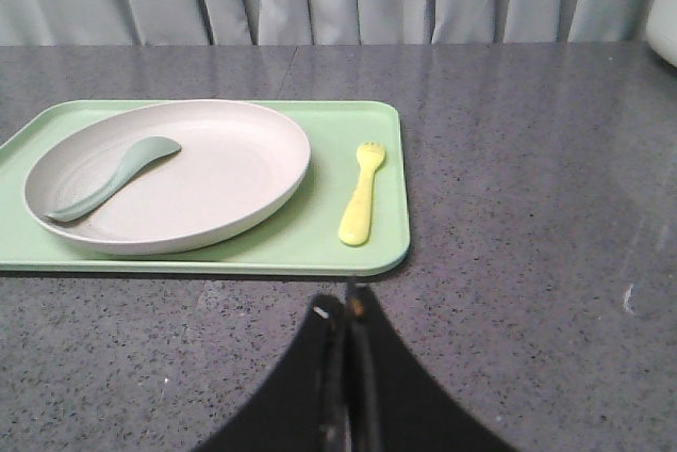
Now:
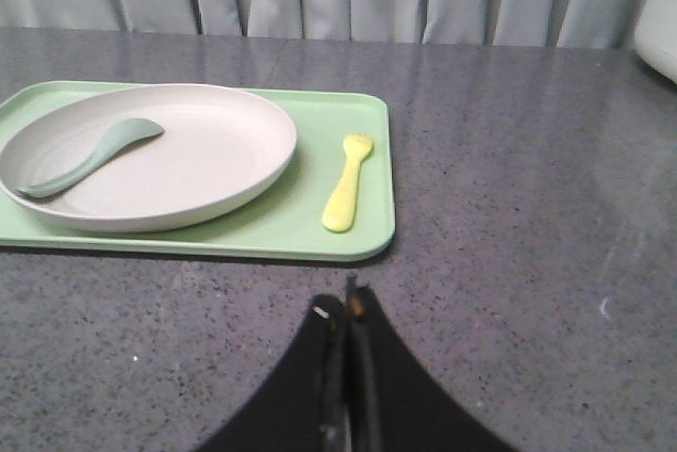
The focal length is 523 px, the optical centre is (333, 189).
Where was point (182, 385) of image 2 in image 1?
[212, 406]
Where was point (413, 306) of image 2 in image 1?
[431, 320]
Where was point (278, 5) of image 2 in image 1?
[287, 12]
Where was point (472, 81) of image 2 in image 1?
[483, 82]
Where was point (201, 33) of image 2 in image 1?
[212, 44]
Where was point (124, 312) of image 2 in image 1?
[153, 335]
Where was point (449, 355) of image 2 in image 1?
[468, 369]
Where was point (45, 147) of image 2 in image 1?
[68, 170]
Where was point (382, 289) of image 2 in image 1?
[400, 303]
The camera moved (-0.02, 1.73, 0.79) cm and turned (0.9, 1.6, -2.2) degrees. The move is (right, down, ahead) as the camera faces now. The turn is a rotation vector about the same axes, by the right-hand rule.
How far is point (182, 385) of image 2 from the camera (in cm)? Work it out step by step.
In image 1: (212, 406)
Lens distortion: small
Without the rotation = (212, 406) rotated by (-0.9, -1.6, 2.2) degrees = (187, 412)
Parallax in y = 412 − 385 = 27 px
Pixels from centre = 412 − 189 = 223 px
Depth = (focal length × move down − pixels from centre × move ahead) ÷ parallax = (523 × 1.73 − 223 × 0.79) ÷ 27 = (904.79 − 176.17) ÷ 27 = 728.62 ÷ 27 = 27.0 cm
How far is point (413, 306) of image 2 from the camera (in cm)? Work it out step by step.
In image 1: (431, 320)
Lens distortion: small
Without the rotation = (431, 320) rotated by (-0.9, -1.6, 2.2) degrees = (411, 332)
Parallax in y = 332 − 306 = 26 px
Pixels from centre = 332 − 189 = 143 px
Depth = (focal length × move down − pixels from centre × move ahead) ÷ parallax = (523 × 1.73 − 143 × 0.79) ÷ 26 = (904.79 − 112.97) ÷ 26 = 791.82 ÷ 26 = 30.5 cm
